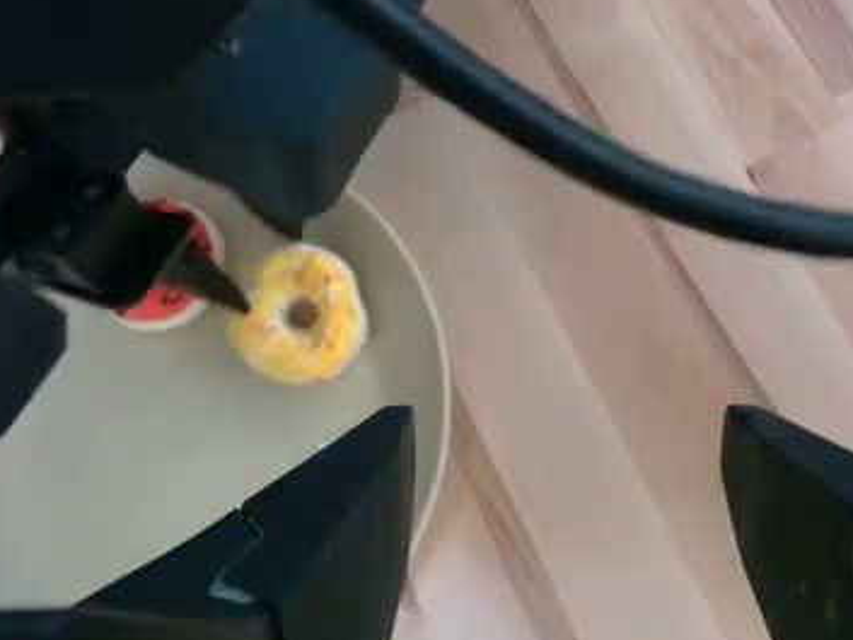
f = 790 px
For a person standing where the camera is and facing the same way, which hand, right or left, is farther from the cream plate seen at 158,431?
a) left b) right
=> b) right
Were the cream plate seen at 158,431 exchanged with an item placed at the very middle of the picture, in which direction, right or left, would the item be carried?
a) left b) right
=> a) left
